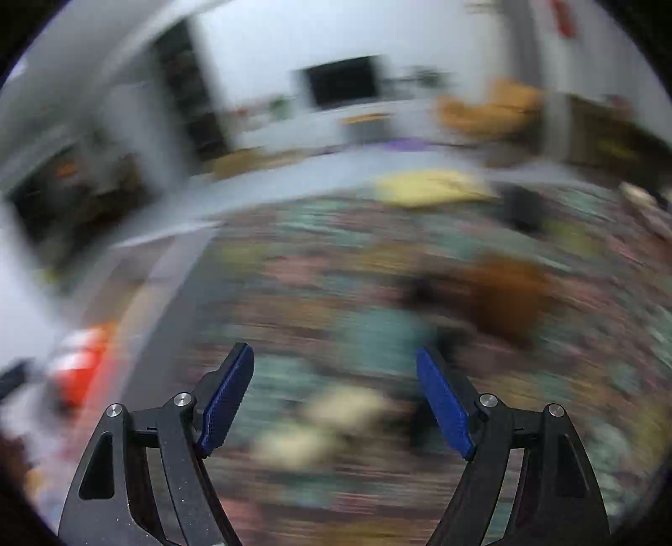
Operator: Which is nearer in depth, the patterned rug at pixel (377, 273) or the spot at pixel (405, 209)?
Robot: The patterned rug at pixel (377, 273) is in front.
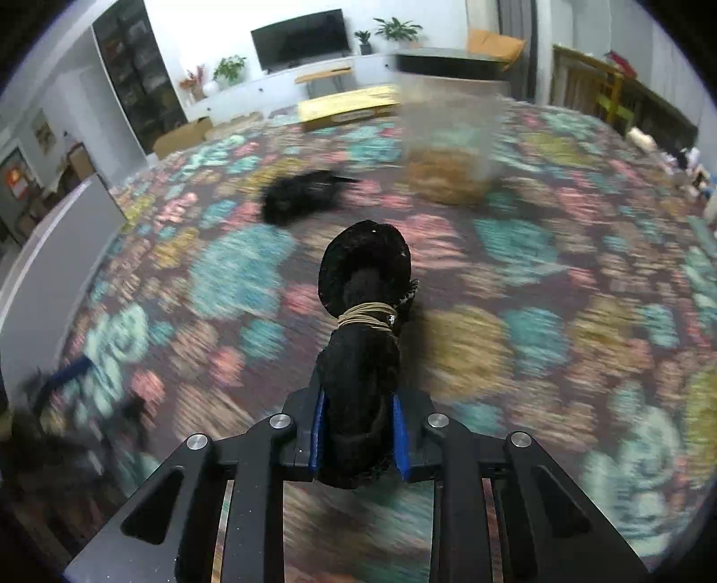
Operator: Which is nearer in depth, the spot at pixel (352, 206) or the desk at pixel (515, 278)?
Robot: The desk at pixel (515, 278) is in front.
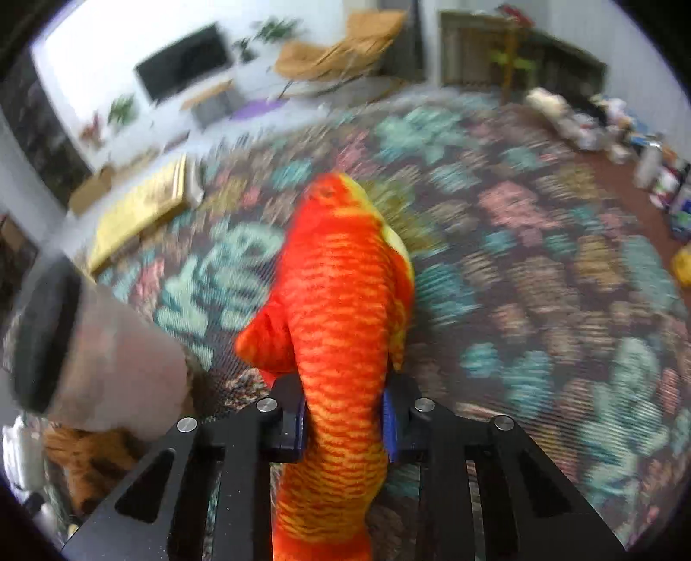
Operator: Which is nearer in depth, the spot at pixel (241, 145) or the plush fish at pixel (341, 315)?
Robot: The plush fish at pixel (341, 315) is in front.
